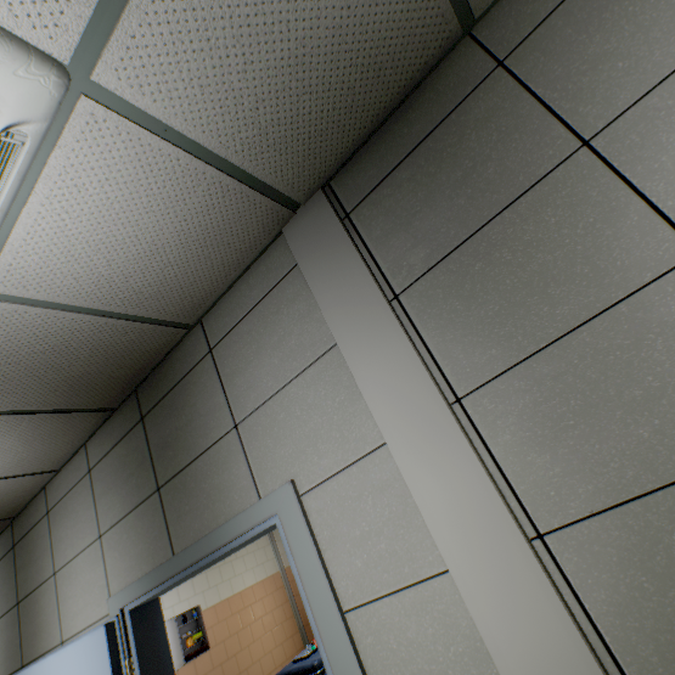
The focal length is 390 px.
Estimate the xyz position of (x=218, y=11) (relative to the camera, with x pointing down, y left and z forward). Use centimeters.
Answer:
(-95, 35, 117)

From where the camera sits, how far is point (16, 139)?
1202mm

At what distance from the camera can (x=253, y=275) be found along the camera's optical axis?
7.05 ft

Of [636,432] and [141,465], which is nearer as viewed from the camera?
[636,432]

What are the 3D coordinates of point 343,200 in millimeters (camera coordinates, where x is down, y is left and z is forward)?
(-642, -32, 1831)

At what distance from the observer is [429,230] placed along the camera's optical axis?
1543 millimetres

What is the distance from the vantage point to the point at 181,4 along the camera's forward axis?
1.13 m

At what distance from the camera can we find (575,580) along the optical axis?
1116 millimetres

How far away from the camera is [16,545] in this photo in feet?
12.1

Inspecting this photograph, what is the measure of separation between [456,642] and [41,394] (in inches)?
97.4

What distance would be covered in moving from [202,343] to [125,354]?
1.47 feet

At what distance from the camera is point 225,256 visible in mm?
2007

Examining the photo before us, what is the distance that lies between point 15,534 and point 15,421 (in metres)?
2.12

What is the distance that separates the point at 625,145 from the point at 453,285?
666 mm

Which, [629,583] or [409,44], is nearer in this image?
[629,583]

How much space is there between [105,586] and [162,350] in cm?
169

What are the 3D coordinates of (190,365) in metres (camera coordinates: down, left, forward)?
(0.17, 0.89, 2.40)

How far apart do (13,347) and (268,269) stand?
4.16ft

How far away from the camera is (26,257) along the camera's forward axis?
158 centimetres

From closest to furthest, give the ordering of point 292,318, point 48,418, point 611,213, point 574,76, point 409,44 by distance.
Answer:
point 611,213, point 574,76, point 409,44, point 292,318, point 48,418

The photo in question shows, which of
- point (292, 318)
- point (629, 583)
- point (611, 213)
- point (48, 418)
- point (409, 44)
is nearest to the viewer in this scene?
point (629, 583)

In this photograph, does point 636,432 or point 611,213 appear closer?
point 636,432

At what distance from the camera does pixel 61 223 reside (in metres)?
1.52
